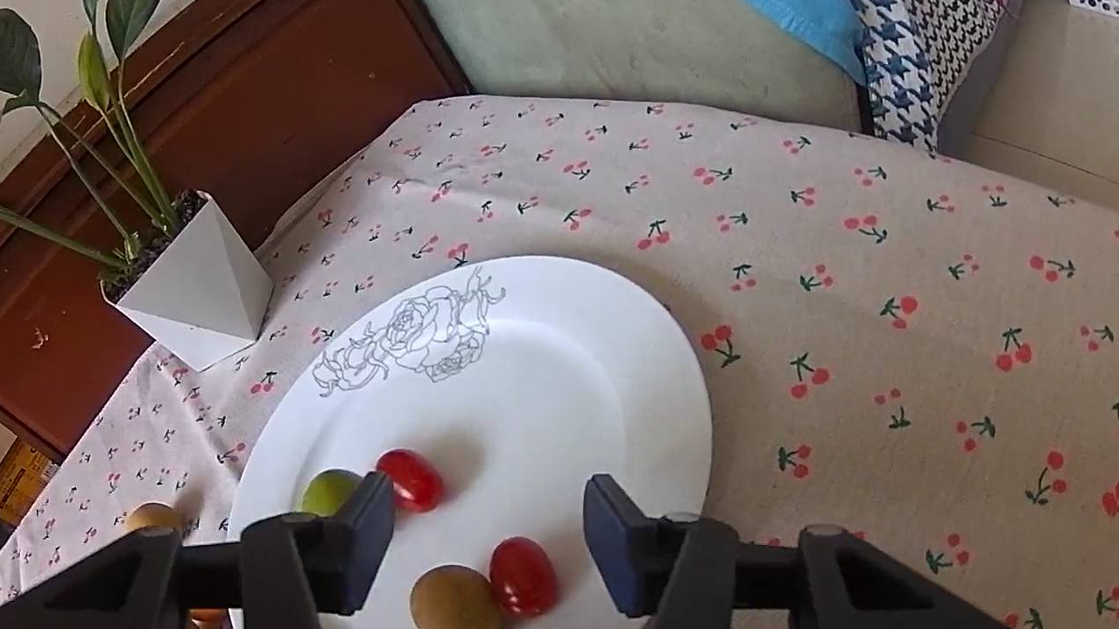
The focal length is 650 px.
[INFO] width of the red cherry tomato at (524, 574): 0.7 in
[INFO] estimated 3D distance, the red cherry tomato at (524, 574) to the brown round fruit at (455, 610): 0.9 in
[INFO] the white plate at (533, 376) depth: 9.8 in
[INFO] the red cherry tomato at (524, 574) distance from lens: 7.0 in
